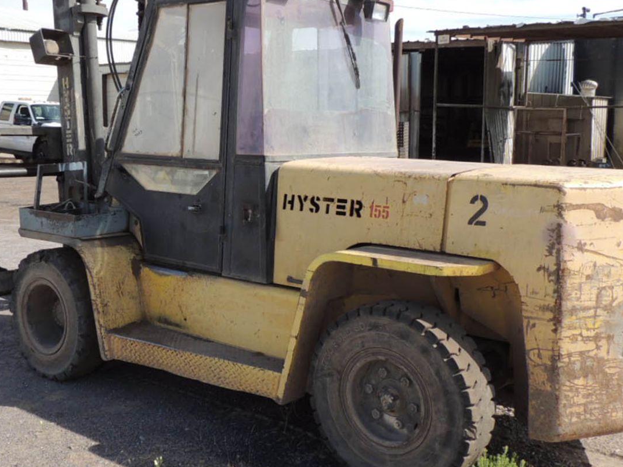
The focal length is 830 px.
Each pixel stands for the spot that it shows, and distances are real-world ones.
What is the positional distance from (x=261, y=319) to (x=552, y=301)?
1.63m

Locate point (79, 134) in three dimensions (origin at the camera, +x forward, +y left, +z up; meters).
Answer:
(5.59, 1.61, 0.69)

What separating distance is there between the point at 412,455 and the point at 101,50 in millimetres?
4366

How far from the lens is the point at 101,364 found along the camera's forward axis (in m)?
5.47

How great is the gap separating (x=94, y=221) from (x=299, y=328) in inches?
67.7

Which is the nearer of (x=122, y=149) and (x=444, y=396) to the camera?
(x=444, y=396)

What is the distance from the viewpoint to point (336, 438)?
4.11m

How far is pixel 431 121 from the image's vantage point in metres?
21.4

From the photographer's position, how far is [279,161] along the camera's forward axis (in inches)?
177

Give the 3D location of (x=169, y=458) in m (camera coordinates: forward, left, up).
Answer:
(4.27, 0.74, -1.17)

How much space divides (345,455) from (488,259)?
3.93 ft

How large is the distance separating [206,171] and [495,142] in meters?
15.7

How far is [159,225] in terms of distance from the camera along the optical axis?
16.6 ft

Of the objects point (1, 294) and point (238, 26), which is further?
point (1, 294)

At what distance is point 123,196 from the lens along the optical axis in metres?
5.26

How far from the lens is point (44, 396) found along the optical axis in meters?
5.12

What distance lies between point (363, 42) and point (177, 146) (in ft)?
4.42

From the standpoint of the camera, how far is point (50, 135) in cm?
588

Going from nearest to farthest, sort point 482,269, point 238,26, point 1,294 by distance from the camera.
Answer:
1. point 482,269
2. point 238,26
3. point 1,294

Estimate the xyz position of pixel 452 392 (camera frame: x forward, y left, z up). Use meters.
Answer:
(3.72, -0.61, -0.70)

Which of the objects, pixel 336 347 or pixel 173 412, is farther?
pixel 173 412

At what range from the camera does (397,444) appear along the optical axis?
3941mm

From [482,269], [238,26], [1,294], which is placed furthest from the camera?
[1,294]
